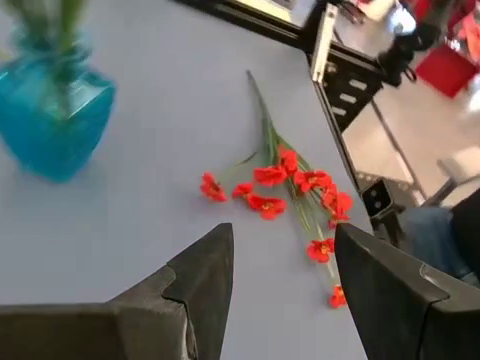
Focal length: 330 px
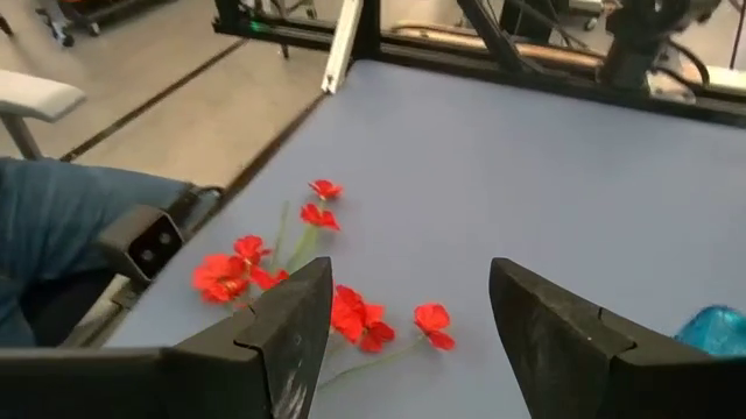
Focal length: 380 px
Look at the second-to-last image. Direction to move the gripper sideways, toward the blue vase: left.
